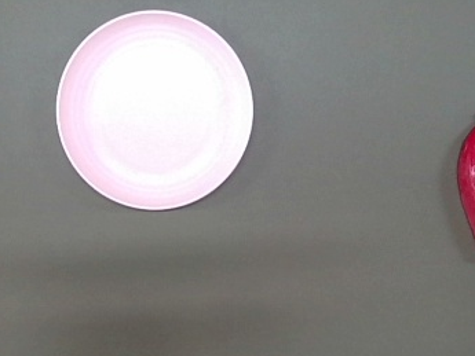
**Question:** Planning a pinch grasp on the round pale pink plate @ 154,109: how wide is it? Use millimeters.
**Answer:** 198 mm

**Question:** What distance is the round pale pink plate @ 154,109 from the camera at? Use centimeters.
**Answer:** 54.8 cm

